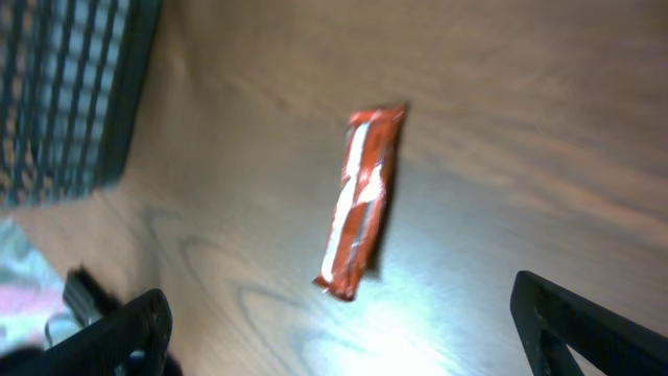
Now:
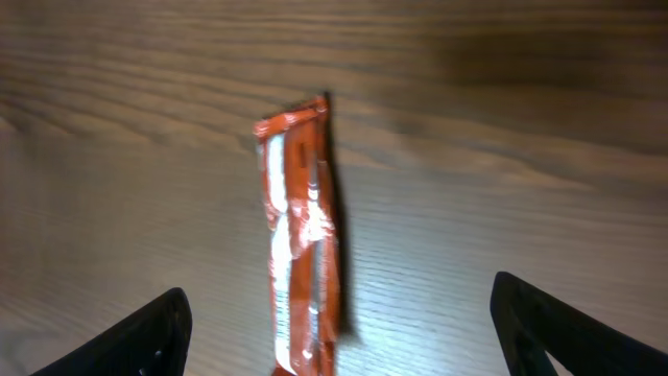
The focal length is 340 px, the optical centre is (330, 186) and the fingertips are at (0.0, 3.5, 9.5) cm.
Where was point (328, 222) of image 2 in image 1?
[381, 190]
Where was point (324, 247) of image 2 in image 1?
[374, 205]
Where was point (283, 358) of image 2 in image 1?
[326, 271]
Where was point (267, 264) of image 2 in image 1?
[332, 209]
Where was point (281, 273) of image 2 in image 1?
[340, 216]
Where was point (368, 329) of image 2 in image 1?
[386, 271]
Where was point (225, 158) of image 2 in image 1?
[324, 131]
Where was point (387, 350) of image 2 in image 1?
[395, 288]
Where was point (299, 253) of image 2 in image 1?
[356, 205]
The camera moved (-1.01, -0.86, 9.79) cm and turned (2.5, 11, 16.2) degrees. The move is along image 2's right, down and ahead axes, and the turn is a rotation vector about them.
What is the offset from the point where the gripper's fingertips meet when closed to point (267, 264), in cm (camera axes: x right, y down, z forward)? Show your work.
Same point in image 1: (332, 209)
Lens distortion: small
Corrected for the turn = (332, 209) rotated by (-2.5, -11, -16.2) degrees = (275, 232)
Parallax in y = 232 − 264 = -32 px
Pixels from centre = 232 − 186 = 46 px
Depth = (focal length × move down − pixels from centre × move ahead) / parallax = (340 × (-0.86) − 46 × 9.79) / (-32) = (-292.4 − 450.34) / (-32) = -742.74 / (-32) = 23.2 cm
Right of the camera = (x − centre x) × depth / focal length = (267 − 330) × 23.2 / 340 = -4.3 cm
Down from the camera = (y − centre y) × depth / focal length = (264 − 186) × 23.2 / 340 = 5.3 cm
Offset = (right, down, depth) − fingertips = (-4.3, 5.3, 23.2) − (0.0, 3.5, 9.5) = (-4.3, 1.8, 13.7) cm
Would closing now pinch that exact spot? no
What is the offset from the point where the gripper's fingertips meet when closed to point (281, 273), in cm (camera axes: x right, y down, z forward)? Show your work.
Same point in image 1: (340, 216)
Lens distortion: small
Corrected for the turn = (340, 216) rotated by (-2.5, -11, -16.2) degrees = (285, 236)
Parallax in y = 236 − 273 = -37 px
Pixels from centre = 236 − 186 = 50 px
Depth = (focal length × move down − pixels from centre × move ahead) / parallax = (340 × (-0.86) − 50 × 9.79) / (-37) = (-292.4 − 489.5) / (-37) = -781.9 / (-37) = 21.1 cm
Right of the camera = (x − centre x) × depth / focal length = (281 − 330) × 21.1 / 340 = -3.0 cm
Down from the camera = (y − centre y) × depth / focal length = (273 − 186) × 21.1 / 340 = 5.4 cm
Offset = (right, down, depth) − fingertips = (-3.0, 5.4, 21.1) − (0.0, 3.5, 9.5) = (-3.0, 1.9, 11.6) cm
Would closing now pinch that exact spot? no
